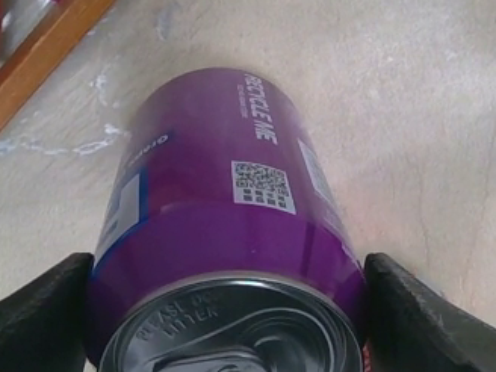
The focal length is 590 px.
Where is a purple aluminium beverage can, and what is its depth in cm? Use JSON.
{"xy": [224, 295], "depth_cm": 11.2}
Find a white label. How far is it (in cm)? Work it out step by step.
Location: (262, 185)
Opposite edges: (233, 180), (291, 191)
Apparent size = √((291 - 233)² + (191 - 180)²) = 59 px
Actual size ≈ 1.3 cm
Distance = focal length × actual size / apparent size = 590 × 1.3 / 59 = 13.0 cm
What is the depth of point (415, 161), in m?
0.234
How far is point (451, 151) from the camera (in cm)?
23.4
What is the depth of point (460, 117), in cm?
22.8
